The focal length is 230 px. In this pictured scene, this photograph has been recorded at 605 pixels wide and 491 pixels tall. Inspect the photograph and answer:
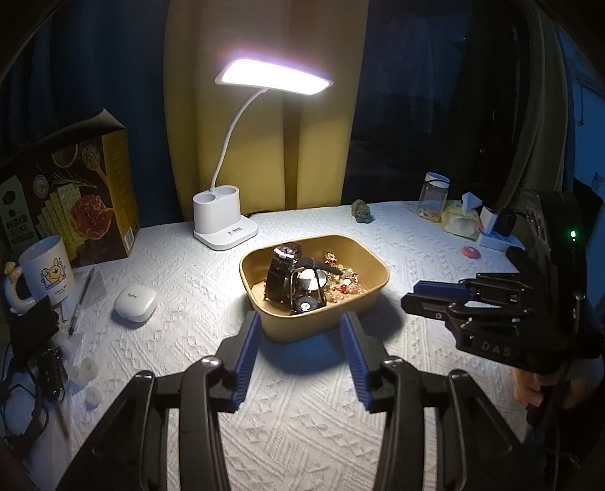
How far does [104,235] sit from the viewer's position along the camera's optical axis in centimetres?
28.2

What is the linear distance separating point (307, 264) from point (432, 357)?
7.33 inches

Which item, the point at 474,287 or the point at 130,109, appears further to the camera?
the point at 130,109

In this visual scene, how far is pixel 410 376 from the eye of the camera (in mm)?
66

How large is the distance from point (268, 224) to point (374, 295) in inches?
10.54

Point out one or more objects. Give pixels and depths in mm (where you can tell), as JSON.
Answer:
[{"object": "tan paper tray", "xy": [373, 298], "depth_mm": 253}, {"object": "white desk lamp", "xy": [223, 223], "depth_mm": 393}, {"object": "small figurine", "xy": [362, 212], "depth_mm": 463}, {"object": "cracker box", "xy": [76, 196]}]

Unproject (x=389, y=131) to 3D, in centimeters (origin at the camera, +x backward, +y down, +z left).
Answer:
(-54.4, -35.4, -25.1)

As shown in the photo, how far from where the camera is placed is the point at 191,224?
1.405 ft

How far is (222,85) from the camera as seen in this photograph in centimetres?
29.2

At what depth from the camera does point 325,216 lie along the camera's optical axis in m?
0.489

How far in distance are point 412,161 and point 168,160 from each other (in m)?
0.654

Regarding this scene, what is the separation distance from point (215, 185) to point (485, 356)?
0.464 m

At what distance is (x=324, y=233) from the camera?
1.432 ft

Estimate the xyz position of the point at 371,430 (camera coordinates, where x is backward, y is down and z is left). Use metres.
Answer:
(-0.162, 0.158, -0.066)

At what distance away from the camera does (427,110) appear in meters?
0.532

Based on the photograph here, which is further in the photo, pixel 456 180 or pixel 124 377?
pixel 456 180

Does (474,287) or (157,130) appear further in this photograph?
(157,130)

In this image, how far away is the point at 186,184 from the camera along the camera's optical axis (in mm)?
424
